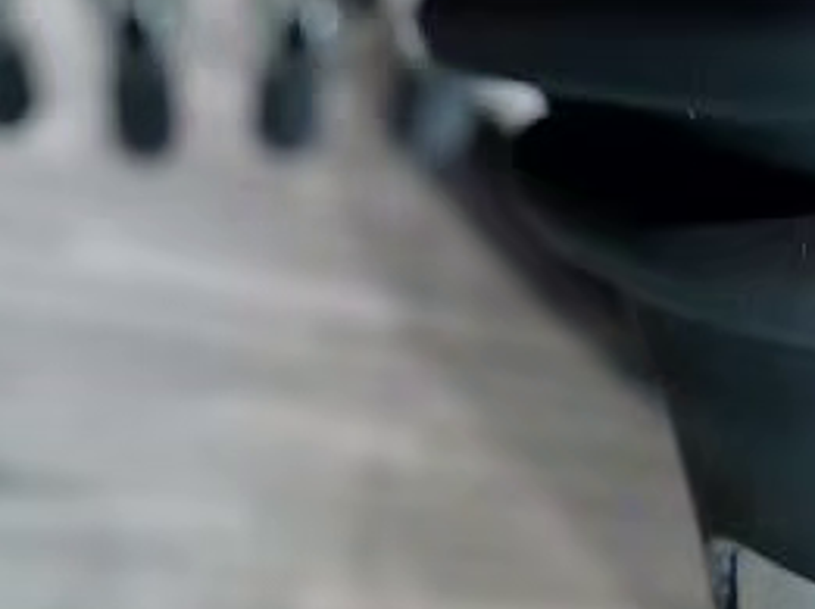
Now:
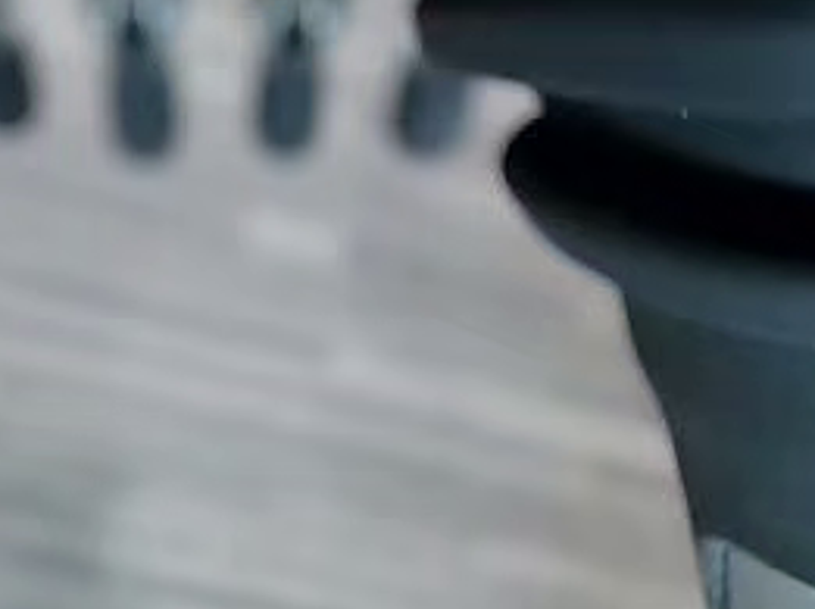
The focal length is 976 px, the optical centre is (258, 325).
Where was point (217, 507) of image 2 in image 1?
out of view
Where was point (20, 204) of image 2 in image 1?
out of view
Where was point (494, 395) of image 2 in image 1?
[219, 274]
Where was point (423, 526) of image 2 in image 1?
[155, 397]
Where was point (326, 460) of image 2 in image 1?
[59, 344]
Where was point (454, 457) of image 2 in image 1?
[183, 333]
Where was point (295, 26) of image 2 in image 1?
on the gripper
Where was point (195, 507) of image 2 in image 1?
out of view
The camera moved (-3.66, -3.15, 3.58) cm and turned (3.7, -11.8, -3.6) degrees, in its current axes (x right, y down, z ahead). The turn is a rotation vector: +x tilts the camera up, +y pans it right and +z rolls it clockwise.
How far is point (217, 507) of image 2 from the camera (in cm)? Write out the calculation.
Same point in image 1: out of view, so can't triangulate
Depth ~ 53.3 cm
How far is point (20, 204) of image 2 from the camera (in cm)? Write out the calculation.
Same point in image 1: out of view, so can't triangulate
Depth ~ 57.1 cm
